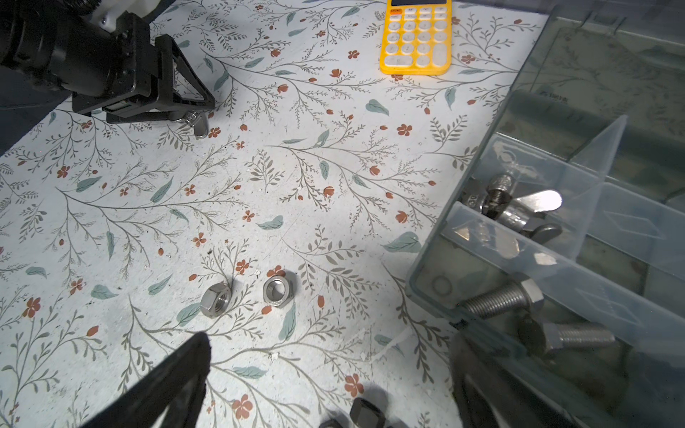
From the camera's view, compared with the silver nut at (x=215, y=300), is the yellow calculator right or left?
right
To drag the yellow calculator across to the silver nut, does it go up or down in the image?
down
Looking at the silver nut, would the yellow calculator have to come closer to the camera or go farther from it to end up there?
closer
